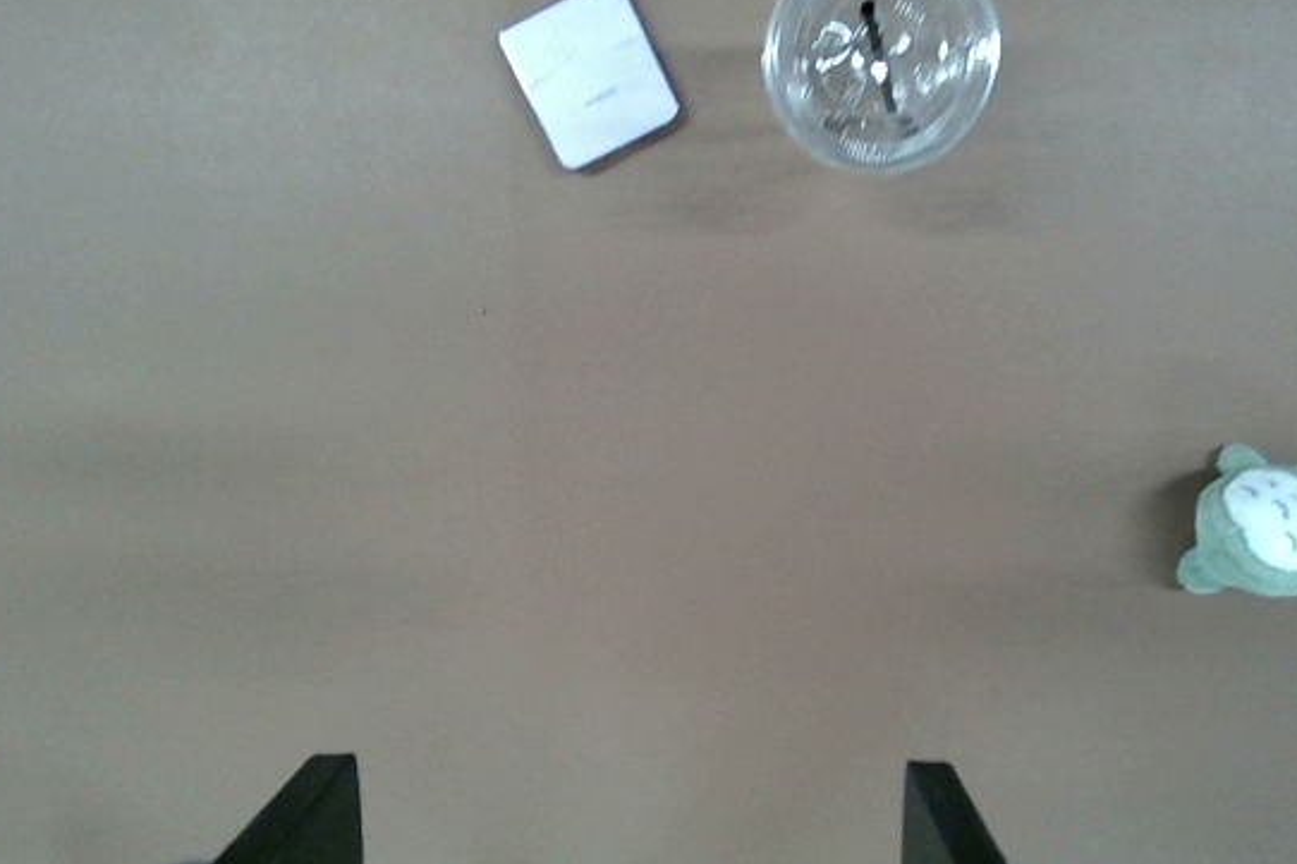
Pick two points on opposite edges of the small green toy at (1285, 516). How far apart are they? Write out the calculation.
True span ≈ 7.2 cm
Edges: (1276, 594), (1291, 468)
Span in pixels = √((1291 - 1276)² + (594 - 468)²) = 127 px
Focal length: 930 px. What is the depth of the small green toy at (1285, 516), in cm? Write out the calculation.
Distance from the camera = focal length × true span / span in pixels = 930 × 7.2 / 127 = 52.7 cm
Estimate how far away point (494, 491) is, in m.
0.595
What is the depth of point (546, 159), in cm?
54.6
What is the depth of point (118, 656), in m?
0.636
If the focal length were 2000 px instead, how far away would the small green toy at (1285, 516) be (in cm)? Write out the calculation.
Distance from the camera = focal length × true span / span in pixels = 2000 × 7.2 / 127 = 113.4 cm
